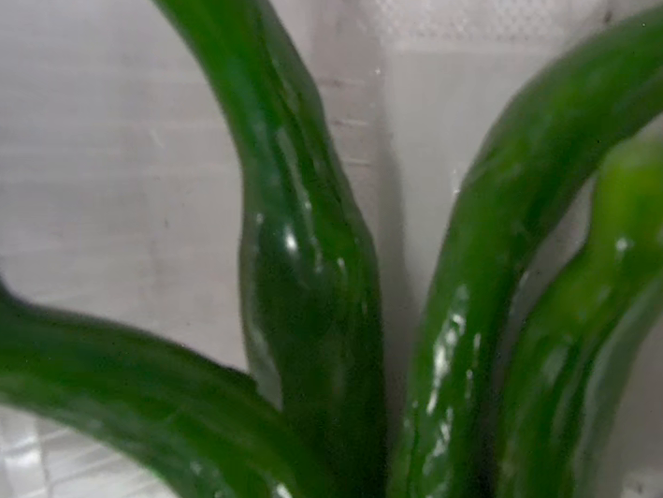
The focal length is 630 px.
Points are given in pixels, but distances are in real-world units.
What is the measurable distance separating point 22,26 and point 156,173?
4.5 centimetres

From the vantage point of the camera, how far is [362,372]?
0.095 meters

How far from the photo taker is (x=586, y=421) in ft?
0.245

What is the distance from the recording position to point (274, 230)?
9.3 centimetres

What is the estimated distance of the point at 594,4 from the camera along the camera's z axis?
0.266 ft

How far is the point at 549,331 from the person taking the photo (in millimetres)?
72

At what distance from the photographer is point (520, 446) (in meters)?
0.077

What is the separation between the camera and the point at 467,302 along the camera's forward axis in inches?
3.11

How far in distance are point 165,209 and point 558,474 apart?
0.095m

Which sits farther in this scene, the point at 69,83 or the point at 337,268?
the point at 69,83

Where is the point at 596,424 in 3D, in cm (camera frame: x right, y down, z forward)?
(3.4, 2.2, 7.6)

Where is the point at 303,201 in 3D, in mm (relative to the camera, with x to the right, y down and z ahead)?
(-3, -6, 92)

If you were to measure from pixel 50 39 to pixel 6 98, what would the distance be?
2.2 cm

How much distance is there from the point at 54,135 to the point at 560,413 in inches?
5.01

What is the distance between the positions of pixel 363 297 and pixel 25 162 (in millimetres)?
104

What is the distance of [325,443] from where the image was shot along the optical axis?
96 mm

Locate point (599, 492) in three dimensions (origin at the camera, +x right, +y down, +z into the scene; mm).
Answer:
(42, 36, 91)

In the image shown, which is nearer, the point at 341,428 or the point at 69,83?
the point at 341,428

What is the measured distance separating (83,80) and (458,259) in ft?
0.330

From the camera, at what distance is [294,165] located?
0.091 meters
